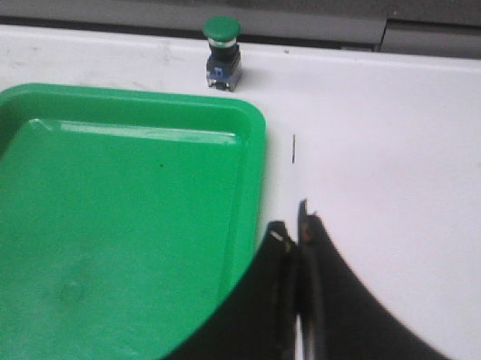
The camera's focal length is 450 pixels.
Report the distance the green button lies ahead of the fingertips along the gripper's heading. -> That'd be 360 mm.
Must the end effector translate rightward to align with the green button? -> no
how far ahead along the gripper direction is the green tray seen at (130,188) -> Around 257 mm forward.
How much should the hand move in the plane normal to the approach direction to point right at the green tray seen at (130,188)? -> Move 145 mm left and 116 mm down.
